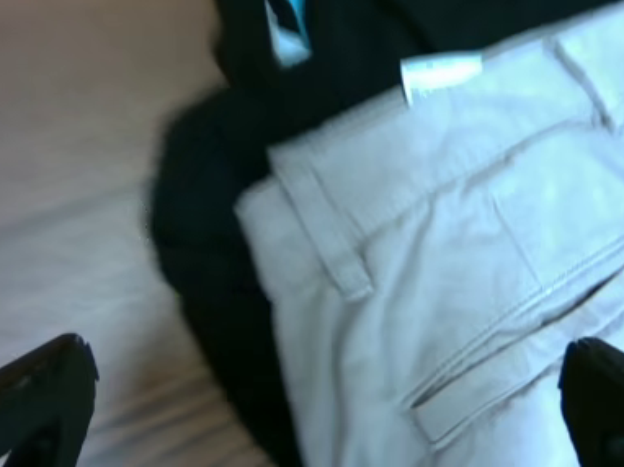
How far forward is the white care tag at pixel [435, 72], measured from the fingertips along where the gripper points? Roughly 13.6 centimetres
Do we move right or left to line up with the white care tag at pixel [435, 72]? Right
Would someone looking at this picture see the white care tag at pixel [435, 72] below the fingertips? No
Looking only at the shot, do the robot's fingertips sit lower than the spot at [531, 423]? No
